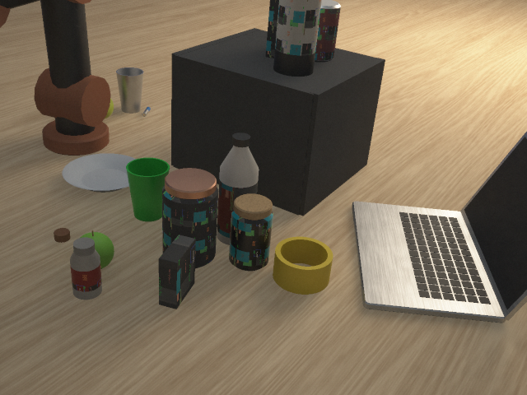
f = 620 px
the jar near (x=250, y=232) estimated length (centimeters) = 12.5
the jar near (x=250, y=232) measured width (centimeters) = 6.3
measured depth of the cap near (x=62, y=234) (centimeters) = 104.0
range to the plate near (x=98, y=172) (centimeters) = 126.2
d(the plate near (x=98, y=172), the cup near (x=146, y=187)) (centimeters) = 23.3
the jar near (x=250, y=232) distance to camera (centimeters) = 96.9
